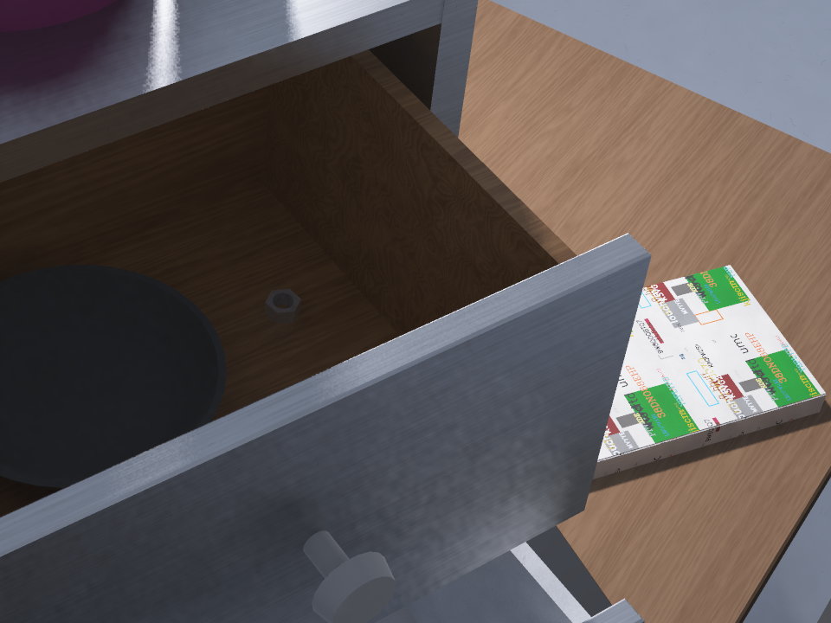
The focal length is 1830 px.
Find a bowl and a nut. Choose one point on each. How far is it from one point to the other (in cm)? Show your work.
Bowl: at (99, 371), depth ≈ 71.4 cm
Nut: at (282, 299), depth ≈ 75.1 cm
Offset across the image ≈ 7.4 cm
Depth offset = 75.1 - 71.4 = 3.7 cm
Total distance = √(offset across the image² + depth offset²) = √(7.4² + 3.7²) = 8.3 cm
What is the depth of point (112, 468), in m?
0.51
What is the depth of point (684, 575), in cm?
128.8
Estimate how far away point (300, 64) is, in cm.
63.6
